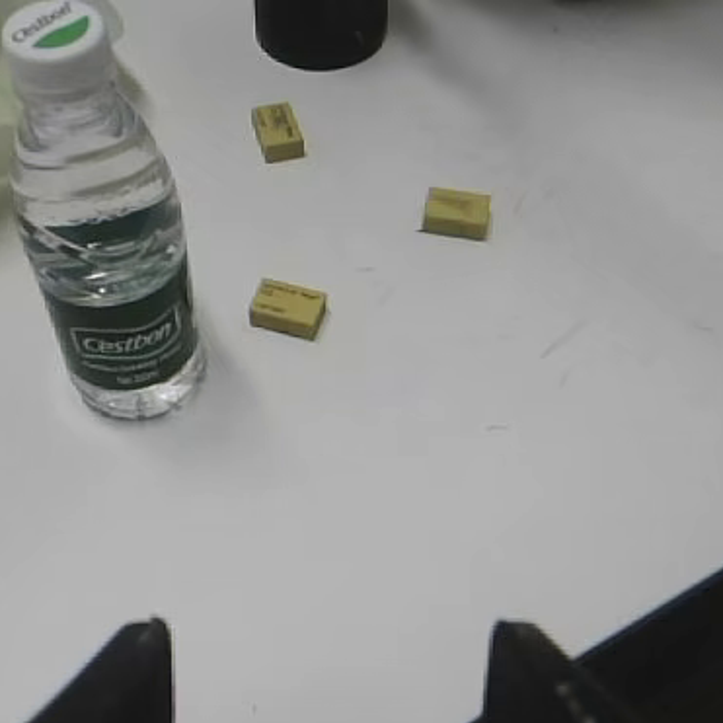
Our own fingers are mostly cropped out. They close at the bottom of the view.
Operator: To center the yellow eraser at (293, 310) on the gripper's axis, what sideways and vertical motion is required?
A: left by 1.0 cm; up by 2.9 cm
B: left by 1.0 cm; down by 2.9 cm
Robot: B
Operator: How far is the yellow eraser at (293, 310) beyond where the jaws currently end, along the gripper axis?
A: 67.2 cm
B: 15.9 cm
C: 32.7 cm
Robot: C
